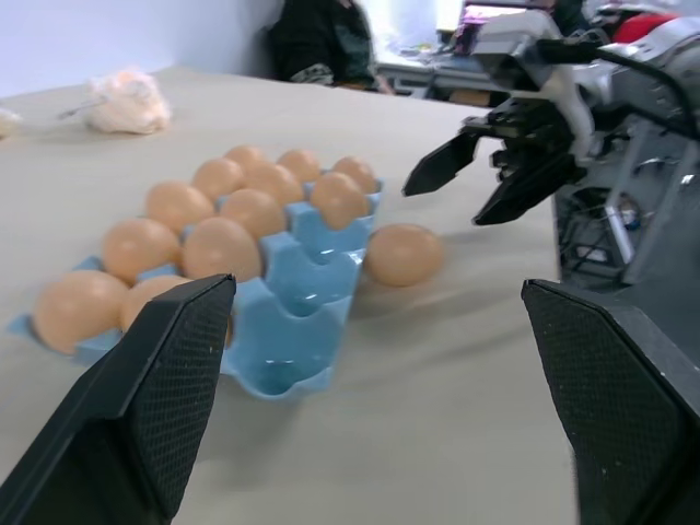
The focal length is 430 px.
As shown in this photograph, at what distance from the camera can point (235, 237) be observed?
0.703 feet

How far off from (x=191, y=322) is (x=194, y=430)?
0.020 metres

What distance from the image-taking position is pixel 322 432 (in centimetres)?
18.0

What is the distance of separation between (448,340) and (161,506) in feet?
0.619

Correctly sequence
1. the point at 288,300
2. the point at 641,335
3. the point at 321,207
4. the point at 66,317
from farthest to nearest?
1. the point at 321,207
2. the point at 288,300
3. the point at 66,317
4. the point at 641,335

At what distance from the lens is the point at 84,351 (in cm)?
16.5

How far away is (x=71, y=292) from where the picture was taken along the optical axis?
0.581 feet

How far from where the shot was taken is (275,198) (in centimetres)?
28.6

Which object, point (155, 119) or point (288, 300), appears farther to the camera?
point (155, 119)

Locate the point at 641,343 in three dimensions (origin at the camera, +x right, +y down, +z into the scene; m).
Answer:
(0.045, 0.013, 0.065)

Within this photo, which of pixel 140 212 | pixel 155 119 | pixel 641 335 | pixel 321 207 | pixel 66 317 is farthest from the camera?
pixel 155 119

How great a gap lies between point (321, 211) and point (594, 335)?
221 mm

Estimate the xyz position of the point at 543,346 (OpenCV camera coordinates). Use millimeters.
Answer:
(44, 19, 95)

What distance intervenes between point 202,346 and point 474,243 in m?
0.279

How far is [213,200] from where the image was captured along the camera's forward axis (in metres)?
0.292

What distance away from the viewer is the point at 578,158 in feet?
0.914

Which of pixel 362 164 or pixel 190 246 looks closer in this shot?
pixel 190 246

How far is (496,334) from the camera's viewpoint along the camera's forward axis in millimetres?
241

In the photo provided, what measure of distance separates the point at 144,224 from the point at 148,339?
17.1 centimetres

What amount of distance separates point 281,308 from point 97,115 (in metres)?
0.463

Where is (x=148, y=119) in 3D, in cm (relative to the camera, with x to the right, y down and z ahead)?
(-24.5, -17.6, 52.9)

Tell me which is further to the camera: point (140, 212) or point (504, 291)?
point (140, 212)

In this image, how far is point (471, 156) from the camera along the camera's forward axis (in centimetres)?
33.7
